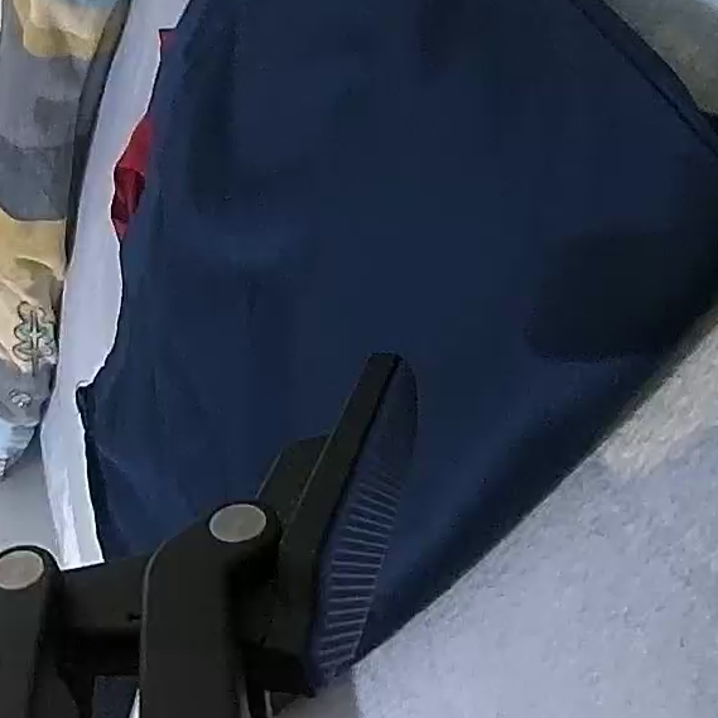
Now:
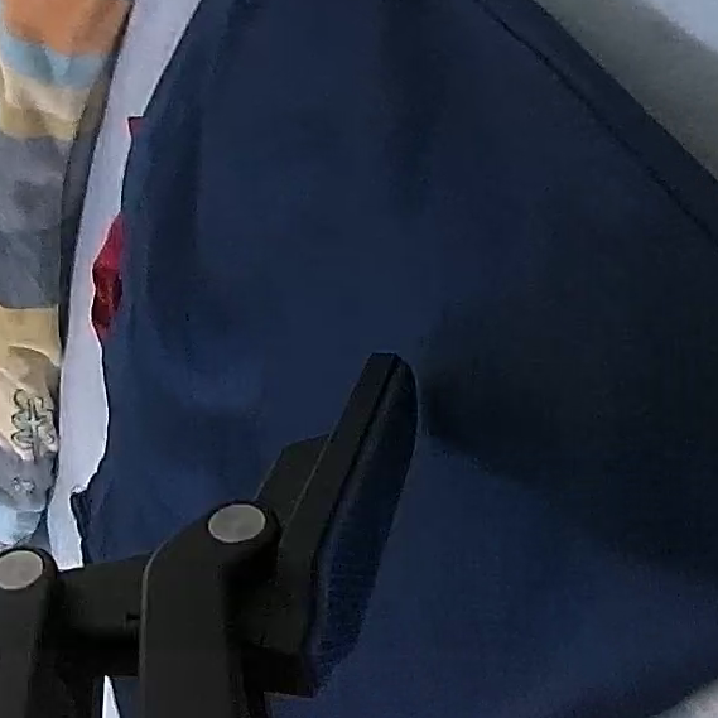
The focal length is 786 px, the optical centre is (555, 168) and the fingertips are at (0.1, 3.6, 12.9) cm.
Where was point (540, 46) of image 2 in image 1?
out of view
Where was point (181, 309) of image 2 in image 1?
[216, 189]
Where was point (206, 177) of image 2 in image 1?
[240, 78]
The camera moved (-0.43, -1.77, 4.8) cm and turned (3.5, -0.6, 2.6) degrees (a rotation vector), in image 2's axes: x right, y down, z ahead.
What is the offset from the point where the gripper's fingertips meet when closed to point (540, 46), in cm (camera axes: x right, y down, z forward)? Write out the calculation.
In image 1: out of view, so can't triangulate
Depth by eye ≈ 13.6 cm
Right of the camera = (x − centre x) × depth ÷ focal length = (540 − 555) × 13.6 ÷ 786 = -0.3 cm
Down from the camera = (y − centre y) × depth ÷ focal length = (46 − 168) × 13.6 ÷ 786 = -2.1 cm
Offset = (right, down, depth) − fingertips = (-0.3, -2.1, 13.6) − (0.1, 3.6, 12.9) = (-0.4, -5.7, 0.7) cm
Between the fingers? no
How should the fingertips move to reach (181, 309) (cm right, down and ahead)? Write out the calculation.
In image 1: (216, 189)
Lens distortion: too large to triangulate
Depth by eye ≈ 25.0 cm
Right of the camera ≈ -13.2 cm
Down from the camera ≈ 5.0 cm
Offset = (right, down, depth) − fingertips = (-13.2, 5.0, 25.0) − (0.1, 3.6, 12.9) = (-13.3, 1.4, 12.1) cm
Between the fingers? no
